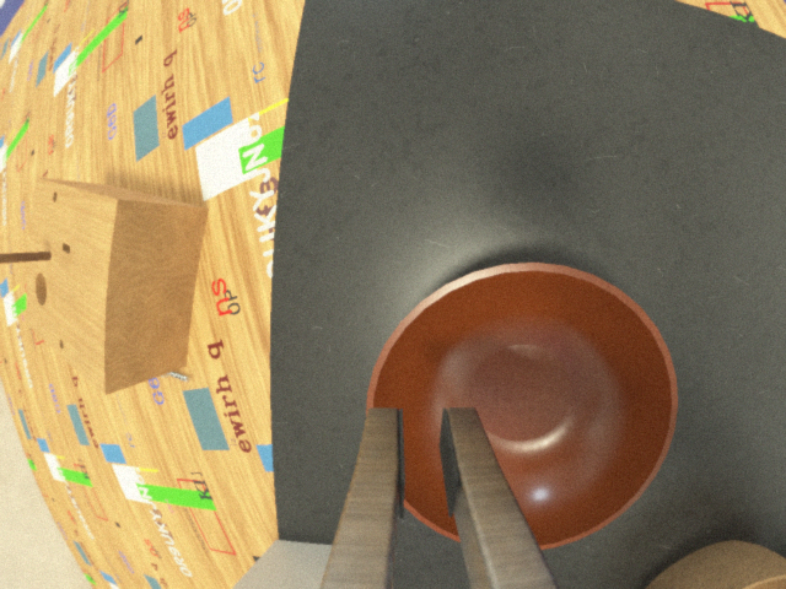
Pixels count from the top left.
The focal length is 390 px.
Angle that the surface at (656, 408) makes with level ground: 71°
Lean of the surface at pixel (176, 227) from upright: 0°
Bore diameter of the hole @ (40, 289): 24 mm
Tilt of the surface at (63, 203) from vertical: 88°
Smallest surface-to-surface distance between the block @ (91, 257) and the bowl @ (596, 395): 147 mm
